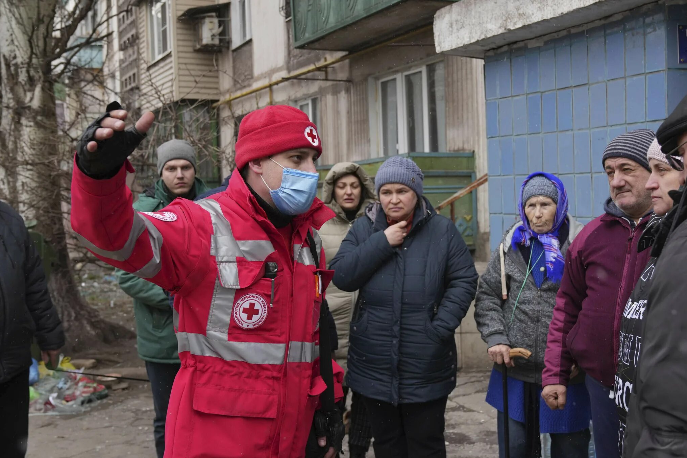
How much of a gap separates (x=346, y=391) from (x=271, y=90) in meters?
10.7

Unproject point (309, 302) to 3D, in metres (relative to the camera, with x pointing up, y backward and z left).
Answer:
(-0.25, -2.66, 0.11)

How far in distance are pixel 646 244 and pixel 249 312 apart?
1272 millimetres

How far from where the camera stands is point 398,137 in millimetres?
10429

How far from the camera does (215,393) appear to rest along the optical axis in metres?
2.40

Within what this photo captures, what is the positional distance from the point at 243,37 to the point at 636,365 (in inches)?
562

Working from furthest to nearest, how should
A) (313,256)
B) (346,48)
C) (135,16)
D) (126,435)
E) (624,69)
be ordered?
(135,16) → (346,48) → (126,435) → (624,69) → (313,256)

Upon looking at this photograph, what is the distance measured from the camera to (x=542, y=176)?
3.85 meters

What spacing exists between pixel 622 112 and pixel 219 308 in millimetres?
3621

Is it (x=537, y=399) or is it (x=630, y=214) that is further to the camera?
(x=537, y=399)

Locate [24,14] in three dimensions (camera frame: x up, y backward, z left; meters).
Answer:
(2.50, -9.34, 3.69)

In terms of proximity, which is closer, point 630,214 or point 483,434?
point 630,214

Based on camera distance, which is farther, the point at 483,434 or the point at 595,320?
the point at 483,434

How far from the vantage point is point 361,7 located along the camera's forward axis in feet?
29.0

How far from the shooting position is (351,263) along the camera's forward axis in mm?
3832

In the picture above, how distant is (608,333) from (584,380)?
0.63 m

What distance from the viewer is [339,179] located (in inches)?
187

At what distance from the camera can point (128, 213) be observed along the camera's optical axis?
198 centimetres

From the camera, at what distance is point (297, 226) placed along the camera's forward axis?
269cm

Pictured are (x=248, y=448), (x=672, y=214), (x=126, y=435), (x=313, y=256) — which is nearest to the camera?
(x=672, y=214)

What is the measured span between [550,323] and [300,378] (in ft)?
4.60

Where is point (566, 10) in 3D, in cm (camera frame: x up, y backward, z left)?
(148, -516, -151)

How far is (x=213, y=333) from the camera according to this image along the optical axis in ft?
7.95
